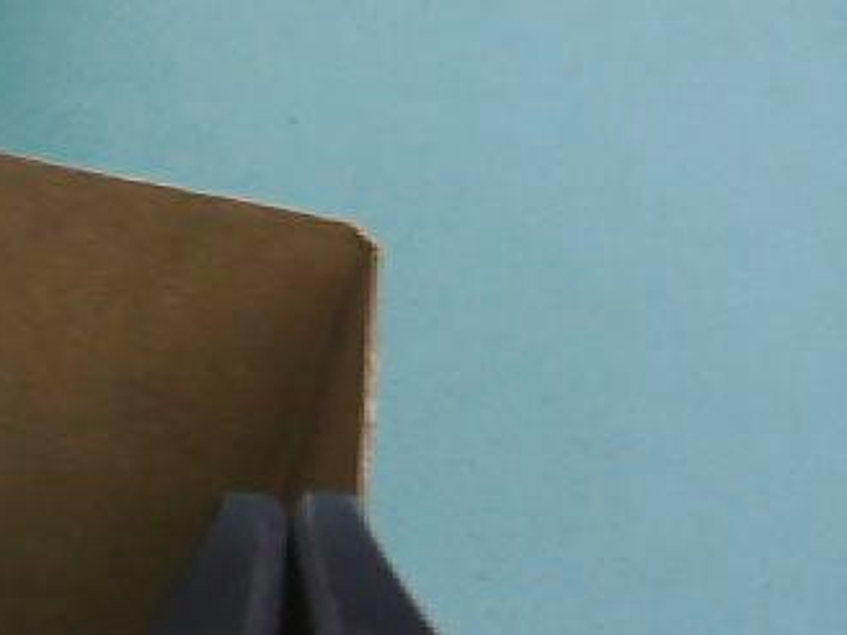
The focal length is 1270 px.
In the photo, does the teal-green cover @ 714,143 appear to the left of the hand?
no

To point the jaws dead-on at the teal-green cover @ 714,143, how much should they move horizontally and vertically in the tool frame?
right by 17.3 cm and down by 6.7 cm

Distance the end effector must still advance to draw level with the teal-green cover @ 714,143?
38.9 cm

